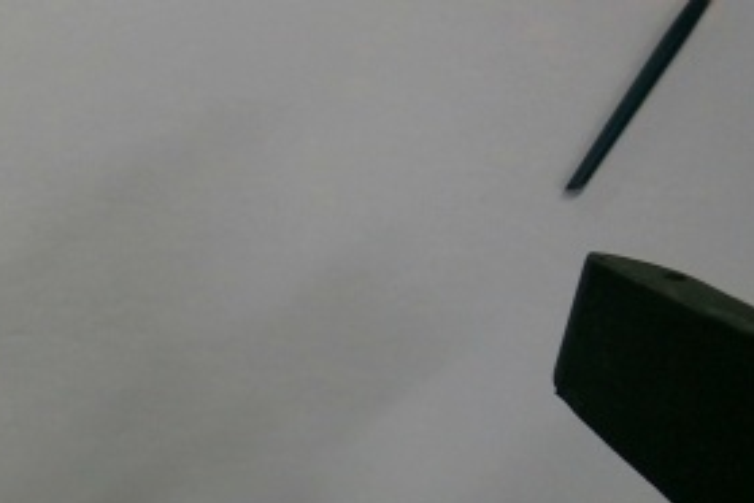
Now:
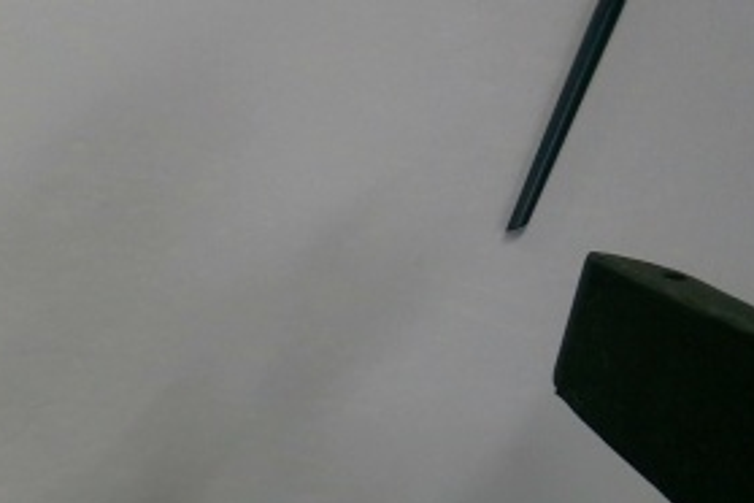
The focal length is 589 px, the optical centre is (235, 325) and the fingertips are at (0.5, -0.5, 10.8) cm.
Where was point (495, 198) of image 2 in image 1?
[559, 161]
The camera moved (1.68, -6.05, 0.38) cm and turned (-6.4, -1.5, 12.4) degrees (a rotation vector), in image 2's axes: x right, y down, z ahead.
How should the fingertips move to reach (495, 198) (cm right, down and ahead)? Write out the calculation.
In image 1: (559, 161)
Lens distortion: small
With the camera's turn undone = (559, 161) rotated by (6.4, 1.5, -12.4) degrees = (542, 12)
Disparity in y = 12 - 198 = -186 px
Pixels from centre = 12 - 325 = -313 px
Depth = (focal length * move down - pixels from centre * move ahead) / disparity = (589 * (-6.05) - (-313) * 0.38) / (-186) = (-3563.45 - (-118.94)) / (-186) = -3444.51 / (-186) = 18.5 cm
Right of the camera = (x - centre x) * depth / focal length = (495 - 235) * 18.5 / 589 = 8.2 cm
Down from the camera = (y - centre y) * depth / focal length = (198 - 325) * 18.5 / 589 = -4.0 cm
From the fingertips = (right, down, depth) - fingertips = (8.2, -4.0, 18.5) - (0.5, -0.5, 10.8) = (7.7, -3.5, 7.7) cm
Between the fingers? no
